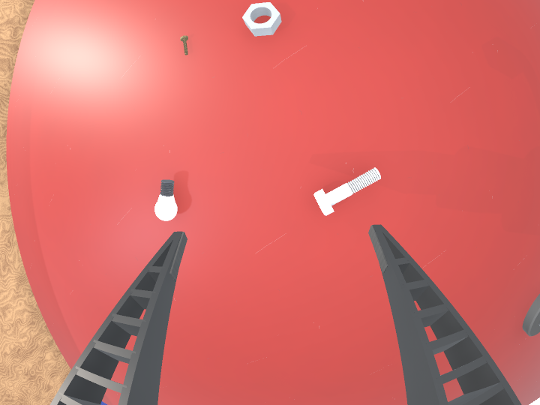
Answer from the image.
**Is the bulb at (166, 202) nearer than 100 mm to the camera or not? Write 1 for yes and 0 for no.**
0

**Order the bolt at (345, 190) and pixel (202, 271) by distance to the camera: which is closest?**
The bolt at (345, 190).

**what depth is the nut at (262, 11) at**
15 cm.

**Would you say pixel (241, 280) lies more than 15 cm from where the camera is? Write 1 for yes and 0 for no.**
1

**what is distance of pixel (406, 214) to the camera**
17 cm.

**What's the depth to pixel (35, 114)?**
20 cm.

